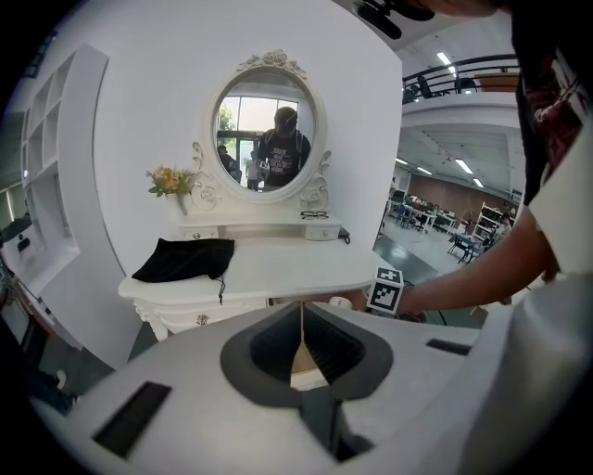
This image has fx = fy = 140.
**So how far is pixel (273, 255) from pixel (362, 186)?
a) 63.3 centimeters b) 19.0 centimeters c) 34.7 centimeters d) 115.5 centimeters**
a

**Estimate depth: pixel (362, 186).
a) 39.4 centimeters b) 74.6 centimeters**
b

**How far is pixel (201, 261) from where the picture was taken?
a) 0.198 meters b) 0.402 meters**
b

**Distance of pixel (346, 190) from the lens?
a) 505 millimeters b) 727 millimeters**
b

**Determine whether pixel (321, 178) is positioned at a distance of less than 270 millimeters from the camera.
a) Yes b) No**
b

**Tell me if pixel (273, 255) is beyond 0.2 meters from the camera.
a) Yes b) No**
a

